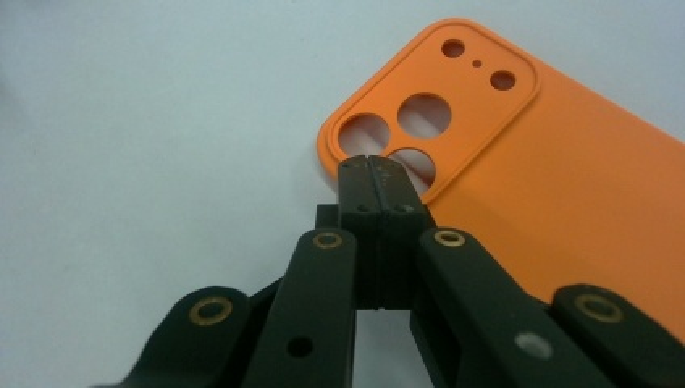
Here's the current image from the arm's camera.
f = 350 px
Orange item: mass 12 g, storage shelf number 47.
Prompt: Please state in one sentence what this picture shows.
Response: The picture shows a black gripper with its jaws closed in front of an orange phone case lying on a pale surface.

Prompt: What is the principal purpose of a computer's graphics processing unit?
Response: Its principal purpose is to perform the calculations required to render images and video.

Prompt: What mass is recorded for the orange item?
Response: The recorded mass of the orange item is 12 g.

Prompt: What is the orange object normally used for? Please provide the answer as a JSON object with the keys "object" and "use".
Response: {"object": "phone case", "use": "protecting a mobile phone from scratches and impacts"}

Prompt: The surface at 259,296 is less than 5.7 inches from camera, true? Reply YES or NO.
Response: YES.

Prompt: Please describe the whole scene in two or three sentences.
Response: An orange phone case with several round openings in its raised camera area lies on a plain, pale surface and extends beyond the right side of the view. A black mechanical gripper with brass-coloured rings at its joints reaches in from the bottom, and its closed tips overlap the corner of the case.

